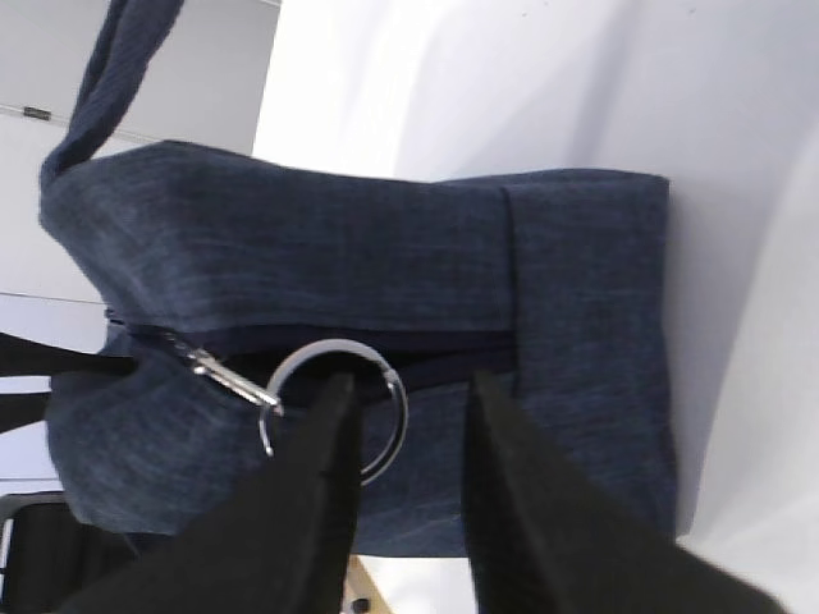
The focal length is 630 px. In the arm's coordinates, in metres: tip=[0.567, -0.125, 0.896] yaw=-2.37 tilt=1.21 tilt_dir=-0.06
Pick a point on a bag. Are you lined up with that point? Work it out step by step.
Bag: pixel (525, 278)
Going straight down, the gripper lands at: (798, 441)
Gap right in the image ≈ -0.013 m
Gap up in the image ≈ 0.039 m
Image right, in the arm's axes = (cos(yaw), sin(yaw)) = (cos(-2.37), sin(-2.37)) = (-0.717, -0.697)
Image up, in the arm's axes = (-sin(yaw), cos(yaw)) = (0.697, -0.717)
Move = gap right * image right + gap up * image up = -0.013 * (-0.717, -0.697) + 0.039 * (0.697, -0.717) = (0.037, -0.019) m
New position = tip + move = (0.567, -0.125) + (0.037, -0.019) = (0.604, -0.144) m
Distance to move = sqrt(0.037^2 + (-0.019)^2) = 0.042 m
Lined up (within 0.02 m)? 0.042 >= 0.02, so no
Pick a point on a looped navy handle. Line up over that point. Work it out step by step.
Looped navy handle: pixel (137, 26)
Going straight down, the gripper lands at: (798, 441)
Gap right in the image ≈ -0.052 m
Gap up in the image ≈ 0.109 m
Image right, in the arm's axes = (cos(yaw), sin(yaw)) = (cos(-2.37), sin(-2.37)) = (-0.717, -0.697)
Image up, in the arm's axes = (-sin(yaw), cos(yaw)) = (0.697, -0.717)
Move = gap right * image right + gap up * image up = -0.052 * (-0.717, -0.697) + 0.109 * (0.697, -0.717) = (0.113, -0.042) m
New position = tip + move = (0.567, -0.125) + (0.113, -0.042) = (0.680, -0.167) m
Distance to move = sqrt(0.113^2 + (-0.042)^2) = 0.121 m
Lined up before the move (within 0.02 m)? 0.121 >= 0.02, so no
